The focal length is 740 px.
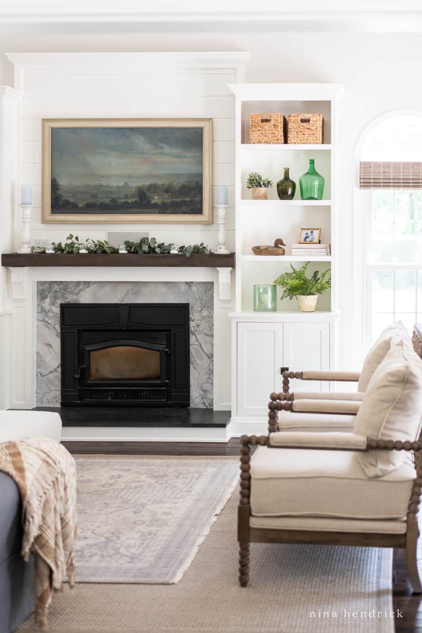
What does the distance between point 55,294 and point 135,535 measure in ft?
10.3

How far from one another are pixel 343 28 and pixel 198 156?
187 centimetres

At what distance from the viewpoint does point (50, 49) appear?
623cm

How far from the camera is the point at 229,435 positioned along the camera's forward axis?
5.87 meters

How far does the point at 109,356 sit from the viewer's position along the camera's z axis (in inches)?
253

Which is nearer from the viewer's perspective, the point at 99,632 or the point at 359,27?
the point at 99,632

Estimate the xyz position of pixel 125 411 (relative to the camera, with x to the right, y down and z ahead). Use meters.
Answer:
(-0.72, 0.80, 6.17)

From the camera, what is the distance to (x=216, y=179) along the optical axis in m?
6.28

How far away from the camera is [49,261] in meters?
6.11

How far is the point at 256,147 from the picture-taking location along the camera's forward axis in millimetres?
5988

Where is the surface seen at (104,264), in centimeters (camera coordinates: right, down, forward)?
(-88, -43, 609)

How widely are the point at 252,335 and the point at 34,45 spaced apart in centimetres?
303

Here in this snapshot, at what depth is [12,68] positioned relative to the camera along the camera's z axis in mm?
6359

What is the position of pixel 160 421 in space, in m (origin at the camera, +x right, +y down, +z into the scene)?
(-0.40, 0.83, 5.83)

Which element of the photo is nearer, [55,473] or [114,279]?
[55,473]

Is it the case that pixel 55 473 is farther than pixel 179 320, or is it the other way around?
pixel 179 320

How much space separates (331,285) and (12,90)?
3093mm

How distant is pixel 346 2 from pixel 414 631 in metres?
3.53

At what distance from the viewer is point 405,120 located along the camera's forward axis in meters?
6.21

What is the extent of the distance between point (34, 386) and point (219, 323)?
1.71 meters

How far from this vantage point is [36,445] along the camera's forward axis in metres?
2.91

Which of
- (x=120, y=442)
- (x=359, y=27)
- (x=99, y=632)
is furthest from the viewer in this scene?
(x=120, y=442)

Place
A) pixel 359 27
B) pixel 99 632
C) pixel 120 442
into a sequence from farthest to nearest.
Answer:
pixel 120 442 → pixel 359 27 → pixel 99 632
